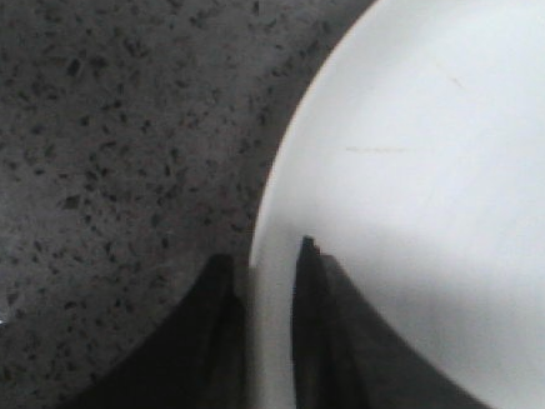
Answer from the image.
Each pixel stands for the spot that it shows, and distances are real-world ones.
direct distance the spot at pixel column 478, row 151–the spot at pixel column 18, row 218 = 110 mm
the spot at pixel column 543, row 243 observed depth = 159 mm
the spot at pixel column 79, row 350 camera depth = 132 mm
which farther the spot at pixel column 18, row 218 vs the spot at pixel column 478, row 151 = The spot at pixel column 478, row 151
